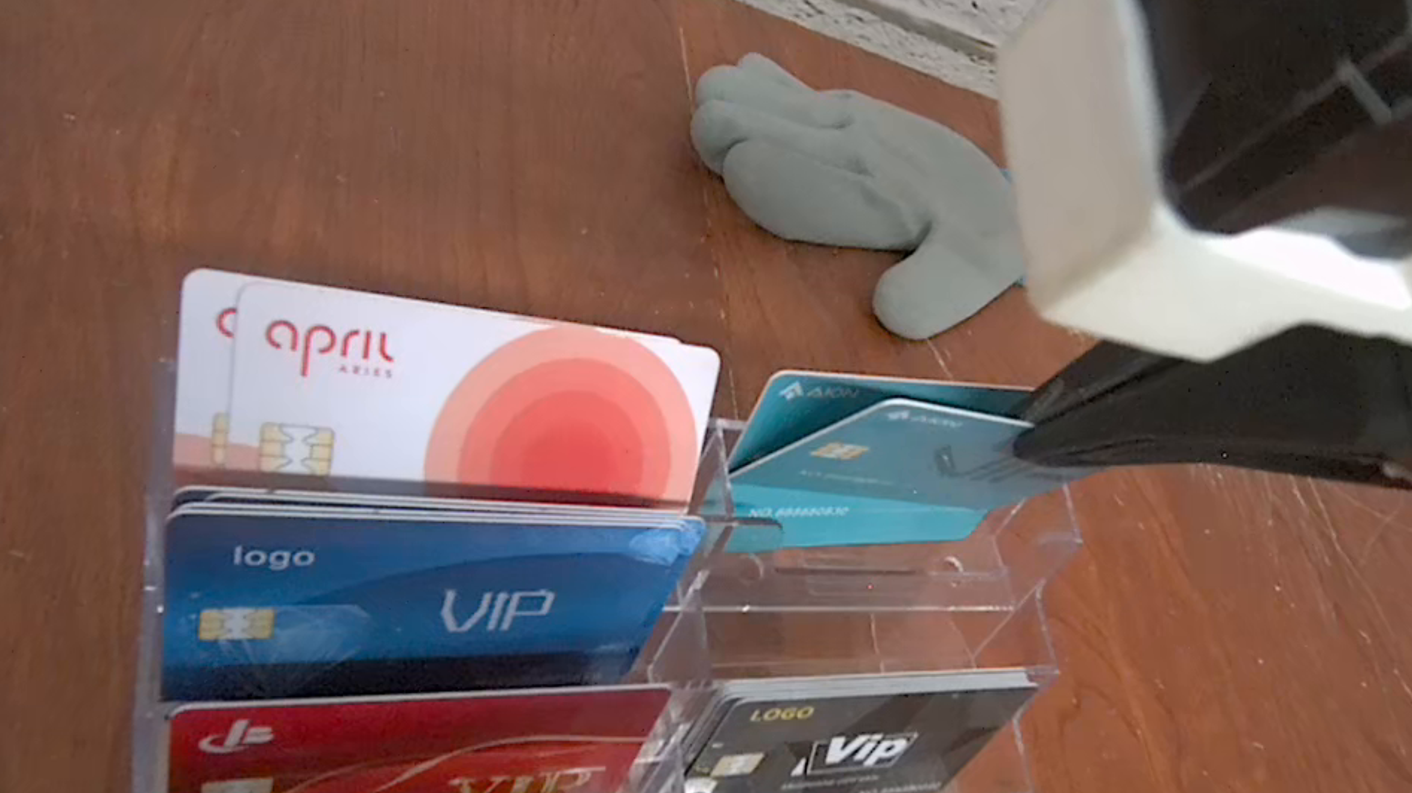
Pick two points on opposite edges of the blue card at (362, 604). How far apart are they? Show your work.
Actual size ≈ 8.8 cm
Edges: (165, 601), (664, 611)
Size in pixels = √((664 − 165)² + (611 − 601)²) = 499 px
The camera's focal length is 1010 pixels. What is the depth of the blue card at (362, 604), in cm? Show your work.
Depth = focal length × actual size / size in pixels = 1010 × 8.8 / 499 = 17.8 cm
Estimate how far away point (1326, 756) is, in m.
0.427
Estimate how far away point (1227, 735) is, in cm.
40.2
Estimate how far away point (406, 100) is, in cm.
35.2
